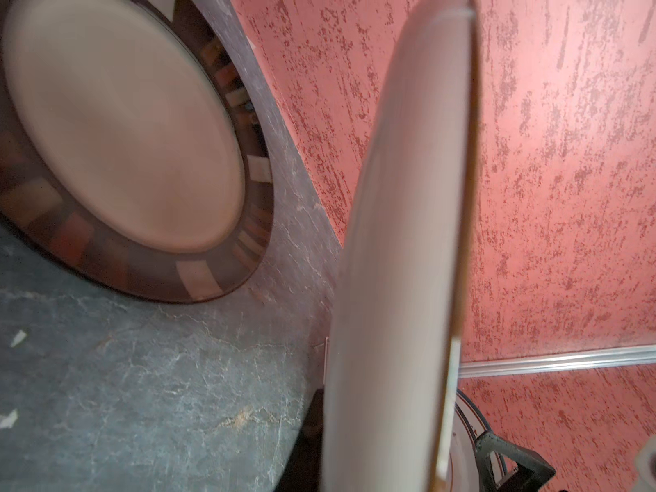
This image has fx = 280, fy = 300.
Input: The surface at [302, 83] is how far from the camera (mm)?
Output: 415 mm
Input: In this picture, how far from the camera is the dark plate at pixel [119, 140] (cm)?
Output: 17.5 cm
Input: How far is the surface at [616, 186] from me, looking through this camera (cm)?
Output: 43.0 cm
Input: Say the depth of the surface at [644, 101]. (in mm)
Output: 351 mm
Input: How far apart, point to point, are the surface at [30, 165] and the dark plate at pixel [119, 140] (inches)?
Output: 2.2 in
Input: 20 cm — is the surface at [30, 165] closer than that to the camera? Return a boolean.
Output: true
